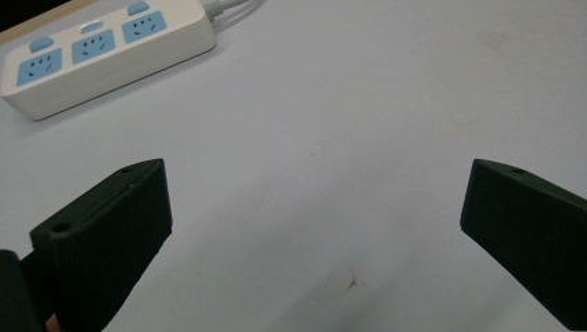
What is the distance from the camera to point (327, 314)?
135 mm

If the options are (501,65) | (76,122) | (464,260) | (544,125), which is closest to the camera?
(464,260)

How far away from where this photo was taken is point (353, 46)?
234 mm

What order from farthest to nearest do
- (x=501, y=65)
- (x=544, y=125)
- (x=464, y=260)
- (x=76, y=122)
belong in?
(x=76, y=122), (x=501, y=65), (x=544, y=125), (x=464, y=260)

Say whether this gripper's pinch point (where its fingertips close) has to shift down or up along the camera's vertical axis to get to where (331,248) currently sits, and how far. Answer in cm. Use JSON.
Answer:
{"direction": "down", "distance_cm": 3.9}

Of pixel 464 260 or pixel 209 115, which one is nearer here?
pixel 464 260

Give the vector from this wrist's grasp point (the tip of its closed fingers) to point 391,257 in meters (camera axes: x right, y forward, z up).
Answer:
(0.037, 0.033, -0.042)

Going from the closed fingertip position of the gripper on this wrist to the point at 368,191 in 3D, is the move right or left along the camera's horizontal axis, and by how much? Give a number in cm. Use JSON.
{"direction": "right", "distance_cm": 3.1}

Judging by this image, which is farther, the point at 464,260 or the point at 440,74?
the point at 440,74

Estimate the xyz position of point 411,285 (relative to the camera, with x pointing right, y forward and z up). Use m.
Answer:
(0.054, 0.136, -0.055)

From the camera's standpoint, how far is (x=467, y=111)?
0.18m

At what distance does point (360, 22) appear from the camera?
0.816 ft

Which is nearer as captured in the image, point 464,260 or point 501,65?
point 464,260

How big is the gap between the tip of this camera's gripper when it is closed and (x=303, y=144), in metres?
0.08

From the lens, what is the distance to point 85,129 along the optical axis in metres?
0.23

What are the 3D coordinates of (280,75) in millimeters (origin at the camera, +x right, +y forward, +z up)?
(-10, 227, 69)

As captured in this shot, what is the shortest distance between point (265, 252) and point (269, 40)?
180mm

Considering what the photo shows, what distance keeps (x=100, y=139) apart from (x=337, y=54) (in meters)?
0.19

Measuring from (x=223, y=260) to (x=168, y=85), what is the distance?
15.7 centimetres

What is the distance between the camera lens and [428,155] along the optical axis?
0.564 ft

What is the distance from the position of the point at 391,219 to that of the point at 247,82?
0.14 m

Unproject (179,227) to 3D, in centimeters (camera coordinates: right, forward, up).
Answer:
(-6.5, 17.0, -3.5)

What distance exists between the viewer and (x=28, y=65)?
0.23 m

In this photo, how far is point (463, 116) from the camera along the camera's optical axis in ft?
0.60

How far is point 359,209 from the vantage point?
0.16 m

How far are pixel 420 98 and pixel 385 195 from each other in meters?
0.08

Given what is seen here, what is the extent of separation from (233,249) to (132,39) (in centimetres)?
18.6
